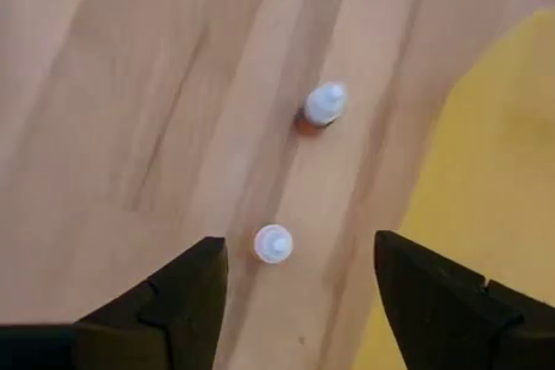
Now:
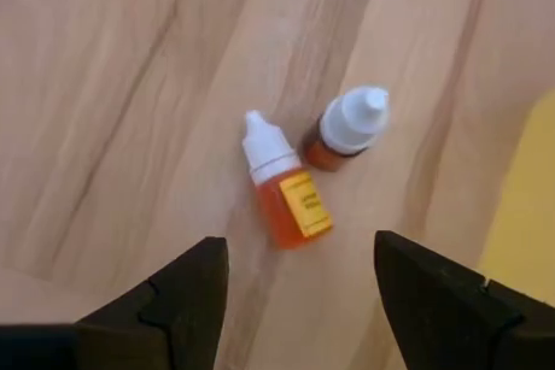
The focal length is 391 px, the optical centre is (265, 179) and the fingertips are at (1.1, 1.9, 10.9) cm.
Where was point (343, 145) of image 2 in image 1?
[319, 120]
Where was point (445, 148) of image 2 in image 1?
[389, 122]
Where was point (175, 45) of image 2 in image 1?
[208, 53]
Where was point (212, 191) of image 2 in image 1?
[237, 157]
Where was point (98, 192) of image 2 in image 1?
[162, 157]
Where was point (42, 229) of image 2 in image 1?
[130, 181]
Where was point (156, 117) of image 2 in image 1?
[197, 105]
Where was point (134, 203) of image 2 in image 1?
[186, 165]
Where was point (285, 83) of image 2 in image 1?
[281, 79]
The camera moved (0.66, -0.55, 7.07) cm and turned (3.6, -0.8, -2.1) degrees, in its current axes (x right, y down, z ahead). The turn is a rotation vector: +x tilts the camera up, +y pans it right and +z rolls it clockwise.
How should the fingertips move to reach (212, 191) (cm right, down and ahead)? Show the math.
Same point in image 1: (237, 157)
Lens distortion: small
With the camera's turn undone = (237, 157) rotated by (-3.6, 0.8, 2.1) degrees = (243, 181)
Disparity in x = 243 - 212 = 31 px
Pixels from centre = 243 - 265 = -22 px
Depth = (focal length × move right - pixels from centre × move ahead) / disparity = (391 × 0.66 - (-22) × 7.07) / 31 = (258.06 - (-155.54)) / 31 = 413.6 / 31 = 13.3 cm
Right of the camera = (x - centre x) × depth / focal length = (212 - 265) × 13.3 / 391 = -1.8 cm
Down from the camera = (y - centre y) × depth / focal length = (191 - 179) × 13.3 / 391 = 0.4 cm
Offset = (right, down, depth) - fingertips = (-1.8, 0.4, 13.3) - (1.1, 1.9, 10.9) = (-2.9, -1.5, 2.4) cm
Would the fingertips close on that exact spot? no
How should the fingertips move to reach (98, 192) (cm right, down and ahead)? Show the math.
Same point in image 1: (162, 157)
Lens distortion: small
With the camera's turn undone = (162, 157) rotated by (-3.6, 0.8, 2.1) degrees = (168, 178)
Disparity in x = 168 - 98 = 70 px
Pixels from centre = 168 - 265 = -97 px
Depth = (focal length × move right - pixels from centre × move ahead) / disparity = (391 × 0.66 - (-97) × 7.07) / 70 = (258.06 - (-685.79)) / 70 = 943.85 / 70 = 13.5 cm
Right of the camera = (x - centre x) × depth / focal length = (98 - 265) × 13.5 / 391 = -5.8 cm
Down from the camera = (y - centre y) × depth / focal length = (192 - 179) × 13.5 / 391 = 0.4 cm
Offset = (right, down, depth) - fingertips = (-5.8, 0.4, 13.5) - (1.1, 1.9, 10.9) = (-6.9, -1.5, 2.6) cm
Would the fingertips close on that exact spot? no
